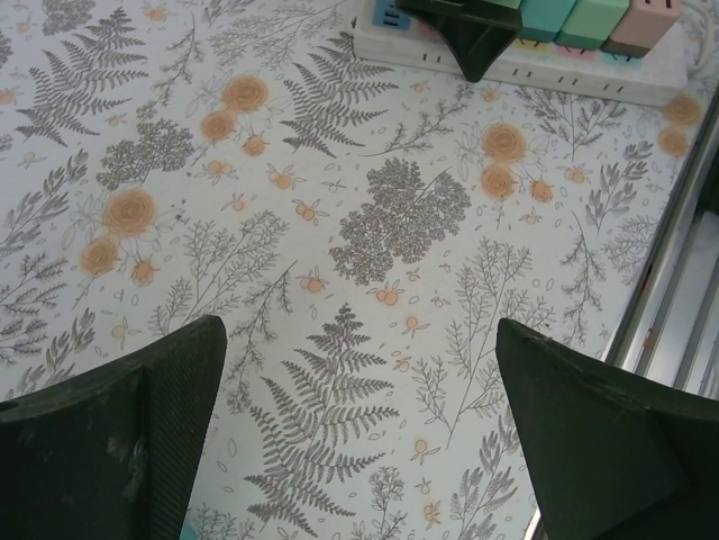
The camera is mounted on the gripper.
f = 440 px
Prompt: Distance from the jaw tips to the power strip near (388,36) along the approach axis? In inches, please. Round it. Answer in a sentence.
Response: The fingertips would come level with the power strip near (388,36) after a forward move of 13 in.

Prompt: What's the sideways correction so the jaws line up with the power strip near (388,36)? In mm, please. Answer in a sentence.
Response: The side offset from the fingertips to the power strip near (388,36) works out to 25 mm right.

